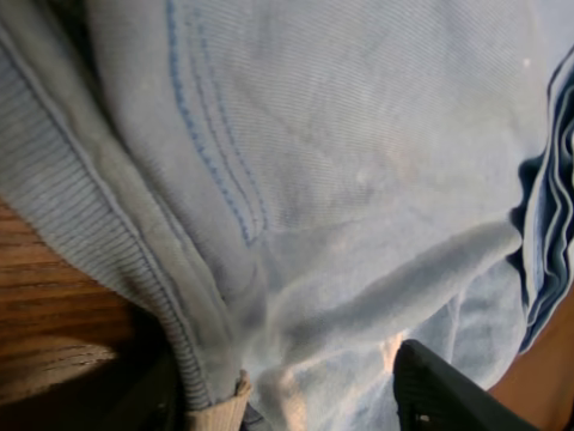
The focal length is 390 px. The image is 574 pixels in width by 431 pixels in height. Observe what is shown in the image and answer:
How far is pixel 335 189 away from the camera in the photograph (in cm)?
10.3

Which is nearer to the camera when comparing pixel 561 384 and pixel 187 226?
pixel 187 226

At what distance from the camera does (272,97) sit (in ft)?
0.274

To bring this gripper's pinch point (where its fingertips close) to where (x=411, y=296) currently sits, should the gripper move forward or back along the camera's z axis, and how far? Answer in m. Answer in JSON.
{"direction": "forward", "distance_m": 0.044}

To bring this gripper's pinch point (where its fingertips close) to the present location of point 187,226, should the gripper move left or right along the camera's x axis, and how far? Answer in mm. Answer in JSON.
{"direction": "left", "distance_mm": 20}

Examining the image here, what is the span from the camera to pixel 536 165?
18.2 centimetres

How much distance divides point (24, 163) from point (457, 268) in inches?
5.77

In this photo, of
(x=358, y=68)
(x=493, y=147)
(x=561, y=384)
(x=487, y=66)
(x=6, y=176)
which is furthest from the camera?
(x=561, y=384)

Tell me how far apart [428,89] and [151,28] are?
0.255 feet

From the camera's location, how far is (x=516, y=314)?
0.192 meters

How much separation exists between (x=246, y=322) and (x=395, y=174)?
0.062 m

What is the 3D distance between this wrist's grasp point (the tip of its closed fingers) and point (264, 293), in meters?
0.016

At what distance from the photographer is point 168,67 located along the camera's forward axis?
0.225 ft

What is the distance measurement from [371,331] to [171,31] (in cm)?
10.5

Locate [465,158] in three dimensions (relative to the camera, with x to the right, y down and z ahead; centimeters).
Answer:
(6.5, -2.1, 14.1)

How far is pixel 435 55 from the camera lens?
104mm

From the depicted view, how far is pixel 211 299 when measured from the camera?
8.8 cm

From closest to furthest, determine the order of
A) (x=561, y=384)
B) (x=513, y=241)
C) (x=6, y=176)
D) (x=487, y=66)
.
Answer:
(x=6, y=176), (x=487, y=66), (x=513, y=241), (x=561, y=384)

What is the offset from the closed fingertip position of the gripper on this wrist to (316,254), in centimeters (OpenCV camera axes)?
(0.8, -2.3, 1.4)

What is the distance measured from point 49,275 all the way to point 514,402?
0.373 meters

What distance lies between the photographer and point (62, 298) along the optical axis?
0.247 feet

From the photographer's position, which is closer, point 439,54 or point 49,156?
point 49,156

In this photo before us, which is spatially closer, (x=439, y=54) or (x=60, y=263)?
(x=60, y=263)

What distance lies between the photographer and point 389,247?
13.1cm

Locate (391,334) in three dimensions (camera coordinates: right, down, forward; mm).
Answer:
(37, 42, 137)

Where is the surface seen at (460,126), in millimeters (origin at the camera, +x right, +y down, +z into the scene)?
(58, -30, 128)

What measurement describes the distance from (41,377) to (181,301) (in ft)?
0.098
